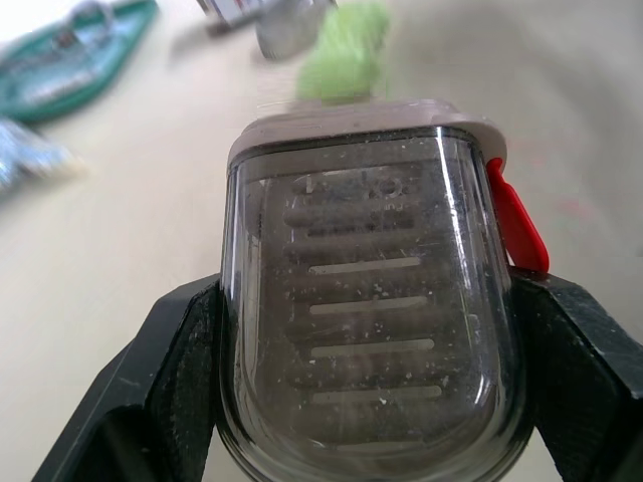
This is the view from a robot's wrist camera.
distance from the spot at [345, 199] to the soap case @ [372, 302] - 2.5 cm
distance from the spot at [440, 353] to the spot at [589, 140] - 13.7 cm
distance from the spot at [474, 429] to the spot at [422, 367] - 1.3 cm
distance from the spot at [272, 378] to the spot at [372, 141] - 5.7 cm
camera proximity the spot at [372, 141] vs the spot at [422, 367] - the spot at [422, 367]
depth at the spot at [440, 353] - 7.3 cm
the soap case @ [372, 302] distance from lens - 7.8 cm
